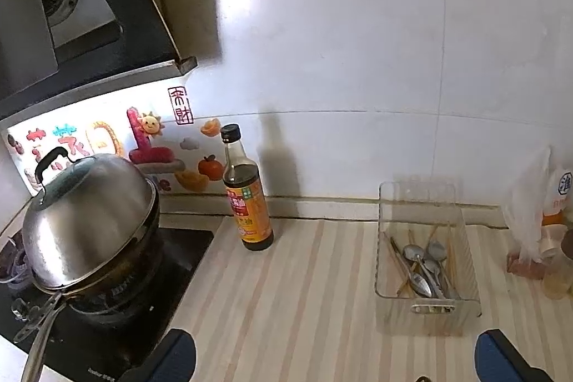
Input: If the lidded steel wok stays put, which way does the soy sauce bottle go to reach it, right or left?
Output: left
Input: Does the soy sauce bottle have a width smaller than 3 centimeters? Write 1 for yes and 0 for no.
Output: 0
